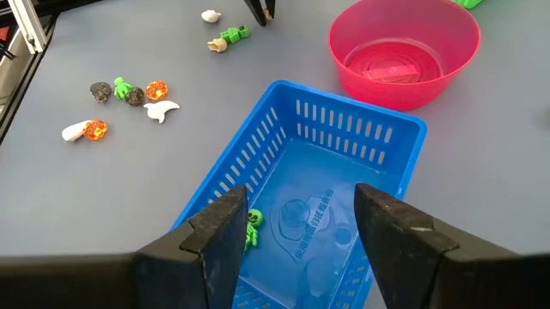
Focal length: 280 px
Can you tell how far the point at column 394, row 20 is from the camera?
a) 95.8 cm b) 178.8 cm c) 27.5 cm d) 51.4 cm

c

camera to the point at column 384, row 23 distance pls
a) 41.7 cm b) 27.9 cm

b

camera to the point at column 176, row 47 distance pls
a) 36.2 cm b) 66.4 cm c) 121.7 cm

a

Based on this photo, what's the distance between the point at column 340, row 186 and the point at column 188, row 18?
a) 9.2 cm b) 17.4 cm c) 32.9 cm

c

delta depth the point at column 188, row 18 vs the point at column 261, row 265?
a) 19.3 cm b) 13.6 cm

a

Using depth, how far is the point at column 261, row 265 from the point at column 76, row 245?
a) 10.6 cm b) 16.8 cm

b

Estimate how far from the lens the point at column 76, row 245 is.
a) 9.3 cm b) 24.1 cm c) 14.9 cm

b

